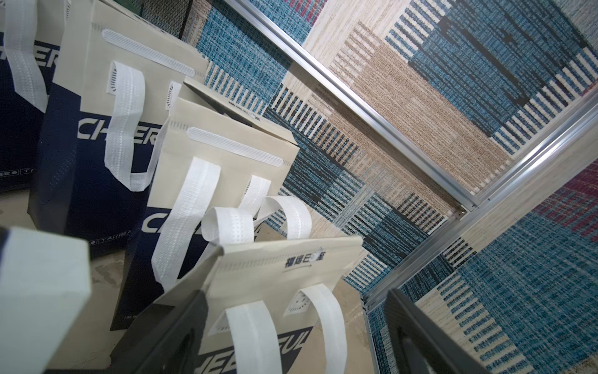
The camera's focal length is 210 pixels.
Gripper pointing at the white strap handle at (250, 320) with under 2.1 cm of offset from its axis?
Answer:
no
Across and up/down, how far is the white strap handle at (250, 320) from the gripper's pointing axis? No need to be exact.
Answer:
3 cm left; 4 cm down
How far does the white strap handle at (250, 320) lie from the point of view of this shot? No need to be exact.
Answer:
13 cm
